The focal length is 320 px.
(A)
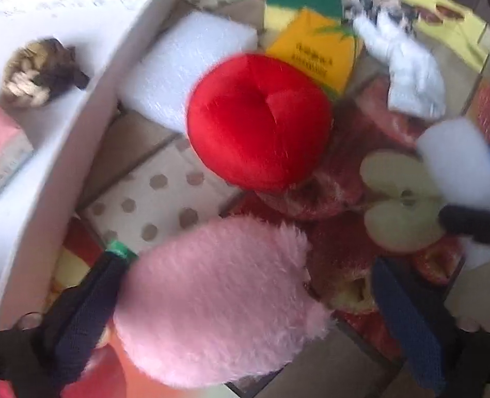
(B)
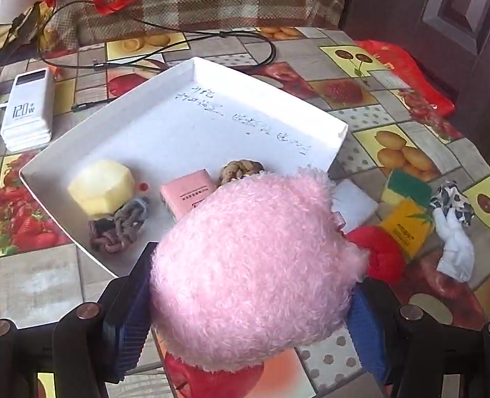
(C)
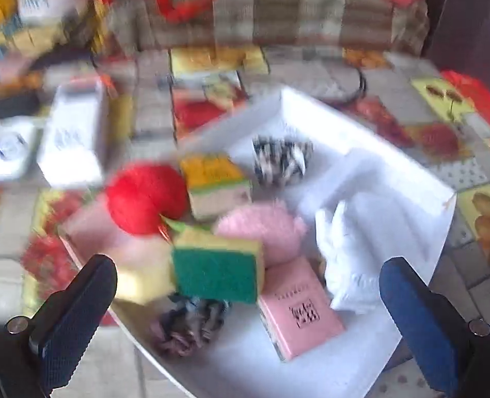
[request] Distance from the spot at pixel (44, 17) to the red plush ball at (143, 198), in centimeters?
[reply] 62.2cm
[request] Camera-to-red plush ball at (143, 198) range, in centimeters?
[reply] 21.9cm
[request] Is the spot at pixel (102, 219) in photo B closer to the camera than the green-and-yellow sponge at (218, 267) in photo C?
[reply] no
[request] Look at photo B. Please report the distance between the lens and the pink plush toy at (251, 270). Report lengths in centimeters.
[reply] 8.5cm
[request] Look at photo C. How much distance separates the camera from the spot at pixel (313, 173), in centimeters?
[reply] 34.5cm
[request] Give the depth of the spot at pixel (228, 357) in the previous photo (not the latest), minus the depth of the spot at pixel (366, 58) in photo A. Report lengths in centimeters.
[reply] -13.0cm
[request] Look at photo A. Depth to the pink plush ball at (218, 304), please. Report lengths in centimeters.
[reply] 9.5cm
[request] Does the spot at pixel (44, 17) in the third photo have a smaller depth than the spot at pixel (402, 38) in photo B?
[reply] yes
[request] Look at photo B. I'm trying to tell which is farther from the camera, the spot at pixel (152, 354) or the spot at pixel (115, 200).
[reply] the spot at pixel (115, 200)
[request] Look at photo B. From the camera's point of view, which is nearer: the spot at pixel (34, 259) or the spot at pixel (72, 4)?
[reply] the spot at pixel (34, 259)
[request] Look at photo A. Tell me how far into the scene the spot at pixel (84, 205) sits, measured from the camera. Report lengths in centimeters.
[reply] 14.9cm
